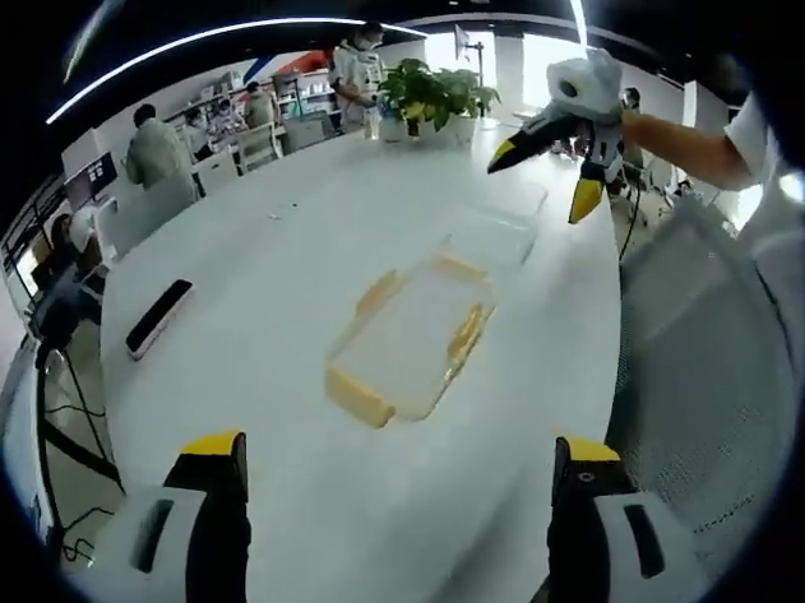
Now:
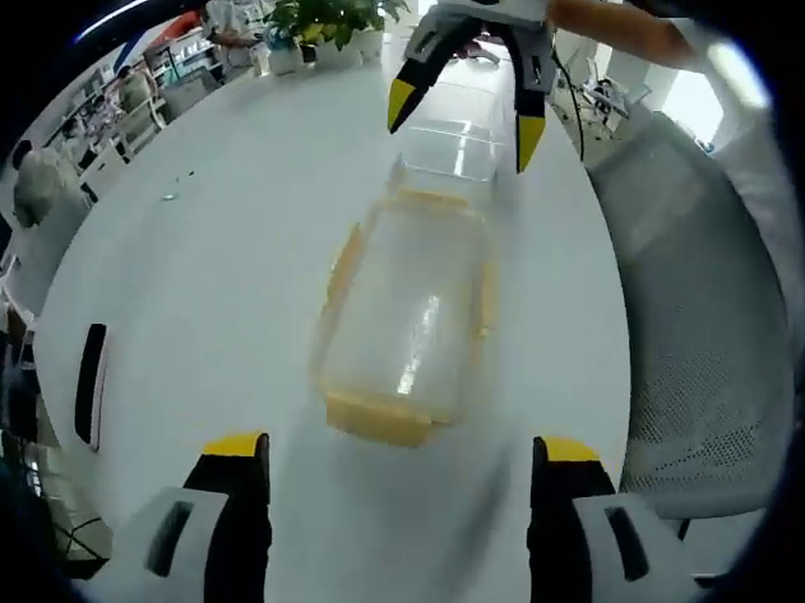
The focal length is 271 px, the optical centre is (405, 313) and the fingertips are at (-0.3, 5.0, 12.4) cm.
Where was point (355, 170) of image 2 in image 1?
[414, 235]
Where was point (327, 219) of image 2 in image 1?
[380, 265]
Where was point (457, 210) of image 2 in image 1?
[479, 278]
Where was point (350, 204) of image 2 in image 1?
[401, 258]
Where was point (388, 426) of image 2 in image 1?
[361, 403]
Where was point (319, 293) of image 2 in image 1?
[351, 310]
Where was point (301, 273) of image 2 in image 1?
[347, 295]
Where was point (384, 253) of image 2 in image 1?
[411, 296]
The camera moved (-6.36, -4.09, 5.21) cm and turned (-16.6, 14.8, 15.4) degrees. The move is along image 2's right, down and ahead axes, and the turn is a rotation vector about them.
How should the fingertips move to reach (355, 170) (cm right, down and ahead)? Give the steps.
Match in image 1: (414, 235)
Lens distortion: too large to triangulate
Depth by eye ~ 25.7 cm
Right of the camera ~ -5.3 cm
Down from the camera ~ -15.3 cm
Offset = (right, down, depth) - fingertips = (-5.3, -15.3, 25.7) - (-0.3, 5.0, 12.4) = (-5.0, -20.3, 13.3) cm
Between the fingers? no
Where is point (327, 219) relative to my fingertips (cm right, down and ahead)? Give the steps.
Match in image 1: (380, 265)
Lens distortion: too large to triangulate
Depth by eye ~ 22.6 cm
Right of the camera ~ -7.0 cm
Down from the camera ~ -8.4 cm
Offset = (right, down, depth) - fingertips = (-7.0, -8.4, 22.6) - (-0.3, 5.0, 12.4) = (-6.7, -13.4, 10.2) cm
Between the fingers? no
